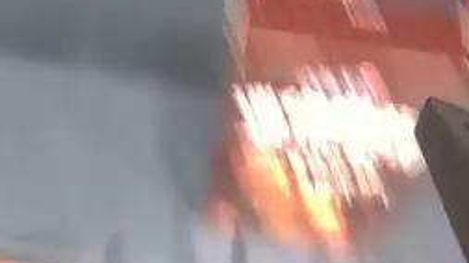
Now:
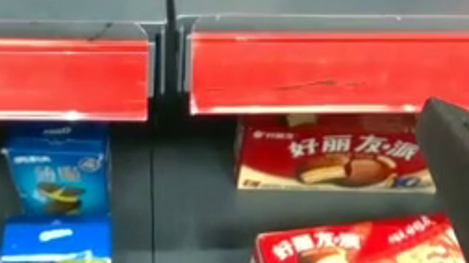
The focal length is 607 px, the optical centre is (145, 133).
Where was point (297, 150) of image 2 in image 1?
out of view
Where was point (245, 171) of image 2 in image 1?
out of view
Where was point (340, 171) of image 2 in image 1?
out of view
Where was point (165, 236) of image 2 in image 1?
out of view
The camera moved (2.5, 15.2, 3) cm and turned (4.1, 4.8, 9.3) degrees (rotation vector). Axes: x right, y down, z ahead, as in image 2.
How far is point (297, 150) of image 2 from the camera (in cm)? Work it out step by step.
Match in image 1: out of view, so can't triangulate
Estimated depth ≈ 65.1 cm
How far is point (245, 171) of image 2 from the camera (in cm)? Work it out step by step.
Match in image 1: out of view, so can't triangulate
Estimated depth ≈ 67.8 cm
